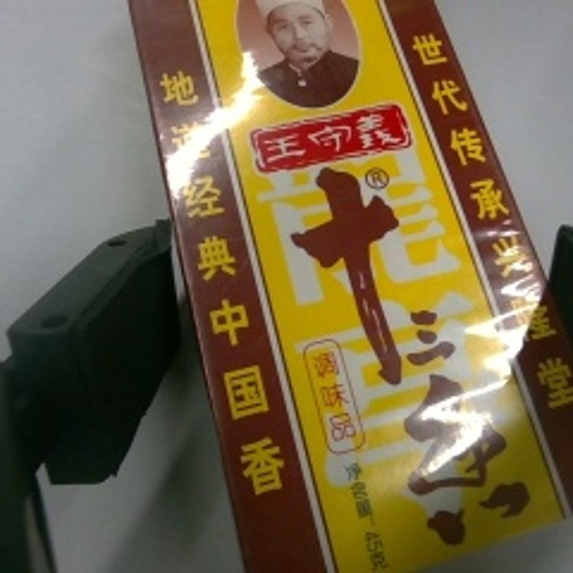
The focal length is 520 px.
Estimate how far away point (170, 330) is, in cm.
9.1
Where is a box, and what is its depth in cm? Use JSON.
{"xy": [416, 447], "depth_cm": 7.6}
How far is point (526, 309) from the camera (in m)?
0.084
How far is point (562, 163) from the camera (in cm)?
12.4
